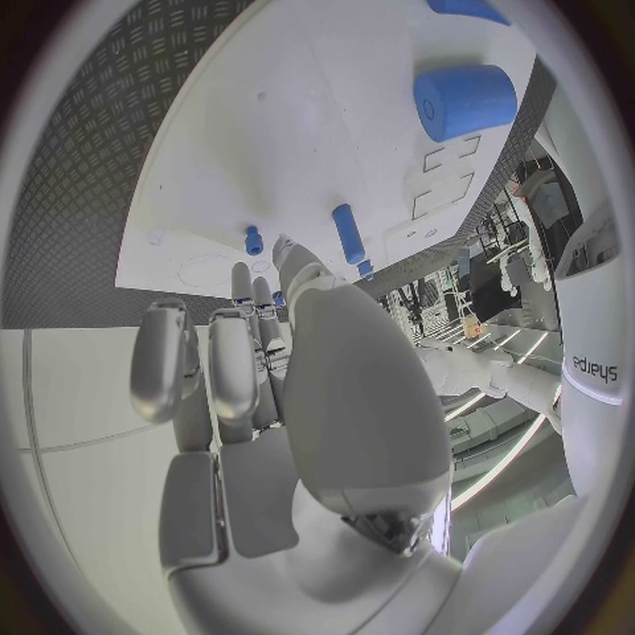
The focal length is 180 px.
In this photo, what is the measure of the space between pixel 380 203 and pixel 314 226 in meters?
0.070

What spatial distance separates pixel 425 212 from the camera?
0.155 metres

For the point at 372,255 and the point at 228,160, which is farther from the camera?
the point at 372,255

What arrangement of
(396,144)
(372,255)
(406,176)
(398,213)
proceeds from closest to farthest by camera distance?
(396,144), (406,176), (398,213), (372,255)

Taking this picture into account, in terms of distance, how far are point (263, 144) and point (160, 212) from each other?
0.080m

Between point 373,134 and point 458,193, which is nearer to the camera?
point 373,134

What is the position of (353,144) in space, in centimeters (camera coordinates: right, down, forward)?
(2.8, -9.2, 9.5)

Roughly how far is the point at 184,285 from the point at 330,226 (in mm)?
180

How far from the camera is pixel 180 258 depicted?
0.140m

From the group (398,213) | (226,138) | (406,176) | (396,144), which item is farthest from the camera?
(398,213)

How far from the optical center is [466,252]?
1.392 m

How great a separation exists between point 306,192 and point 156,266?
0.497 ft

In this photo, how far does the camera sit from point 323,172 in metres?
0.112

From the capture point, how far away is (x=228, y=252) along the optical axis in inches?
6.27

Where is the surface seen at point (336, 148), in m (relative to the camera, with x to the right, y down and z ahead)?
(0.016, -0.088, 0.096)

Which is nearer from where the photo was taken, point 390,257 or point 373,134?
point 373,134

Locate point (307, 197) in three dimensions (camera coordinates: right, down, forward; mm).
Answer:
(-3, -76, 130)

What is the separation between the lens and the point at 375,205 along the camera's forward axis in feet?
0.520

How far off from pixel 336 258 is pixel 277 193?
0.477 ft

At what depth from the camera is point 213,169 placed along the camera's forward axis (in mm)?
83

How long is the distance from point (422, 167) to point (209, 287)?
257mm

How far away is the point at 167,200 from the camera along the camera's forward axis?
0.084m

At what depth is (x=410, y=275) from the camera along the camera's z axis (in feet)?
1.719
